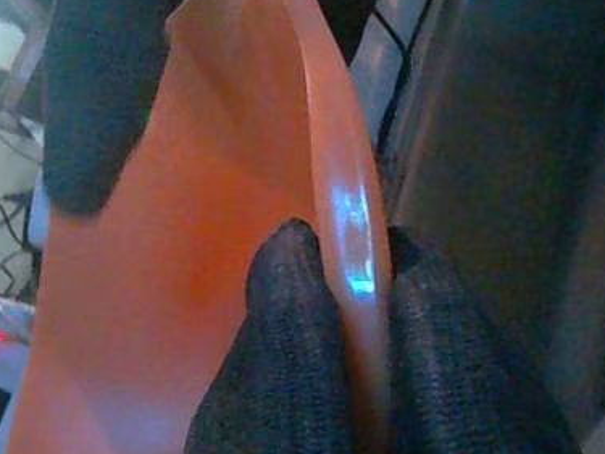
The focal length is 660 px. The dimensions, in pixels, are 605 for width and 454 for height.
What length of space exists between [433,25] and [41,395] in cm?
49.9

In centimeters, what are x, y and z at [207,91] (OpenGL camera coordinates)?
(-2.3, 3.3, -16.0)

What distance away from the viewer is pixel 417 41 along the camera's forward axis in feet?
2.108

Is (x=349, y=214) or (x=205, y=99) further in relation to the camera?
(x=205, y=99)

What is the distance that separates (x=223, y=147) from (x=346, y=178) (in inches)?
3.40

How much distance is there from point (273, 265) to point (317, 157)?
0.059ft

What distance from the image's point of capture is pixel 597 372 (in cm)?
45.5

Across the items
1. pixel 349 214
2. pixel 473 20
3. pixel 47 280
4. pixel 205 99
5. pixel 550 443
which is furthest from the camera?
pixel 473 20

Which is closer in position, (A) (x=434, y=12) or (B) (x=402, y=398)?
(B) (x=402, y=398)

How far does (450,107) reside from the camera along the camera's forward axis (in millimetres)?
549

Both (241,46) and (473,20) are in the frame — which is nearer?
(241,46)

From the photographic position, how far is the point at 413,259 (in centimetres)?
7.8

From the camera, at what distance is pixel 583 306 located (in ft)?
1.600

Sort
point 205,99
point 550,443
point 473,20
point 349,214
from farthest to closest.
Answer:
point 473,20 → point 205,99 → point 349,214 → point 550,443

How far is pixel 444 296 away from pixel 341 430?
0.062ft

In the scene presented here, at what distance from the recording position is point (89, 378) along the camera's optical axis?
23.2cm

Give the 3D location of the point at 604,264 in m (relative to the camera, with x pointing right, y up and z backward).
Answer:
(0.225, -0.028, -0.491)

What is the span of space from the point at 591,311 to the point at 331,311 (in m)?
0.462

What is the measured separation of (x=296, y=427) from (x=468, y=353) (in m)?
0.019

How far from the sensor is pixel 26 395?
0.793 ft

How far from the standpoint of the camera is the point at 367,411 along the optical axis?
71 mm

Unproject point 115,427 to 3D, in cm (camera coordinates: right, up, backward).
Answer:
(-6.3, -6.8, -22.3)

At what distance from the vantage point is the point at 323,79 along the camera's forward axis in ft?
0.309
